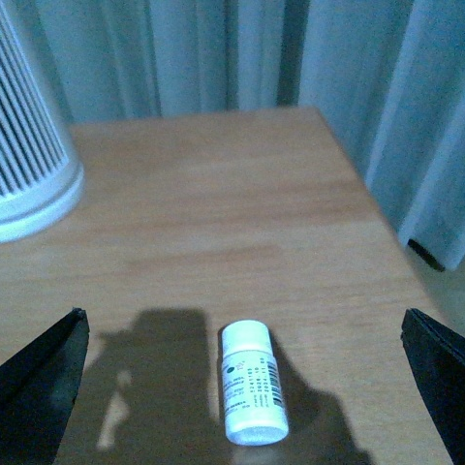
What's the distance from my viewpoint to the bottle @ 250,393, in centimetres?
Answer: I'd say 17.6 centimetres.
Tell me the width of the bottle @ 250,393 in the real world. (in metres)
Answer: roughly 0.028 metres
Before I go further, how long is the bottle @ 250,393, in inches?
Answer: Roughly 2.3 inches at its longest.
